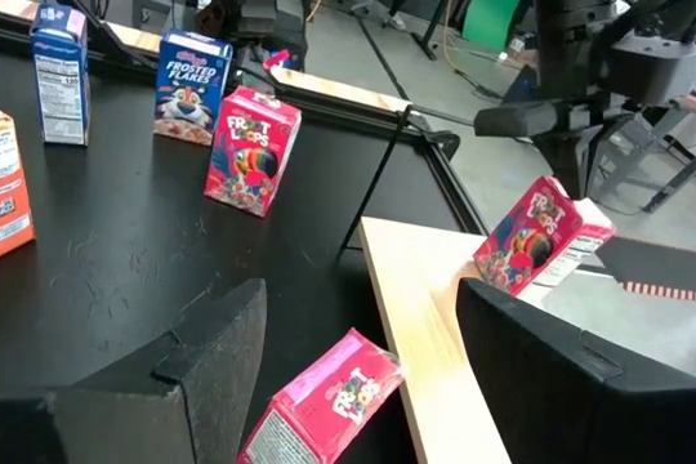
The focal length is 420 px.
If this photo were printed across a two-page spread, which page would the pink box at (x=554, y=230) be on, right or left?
right
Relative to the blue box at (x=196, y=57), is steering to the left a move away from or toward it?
toward
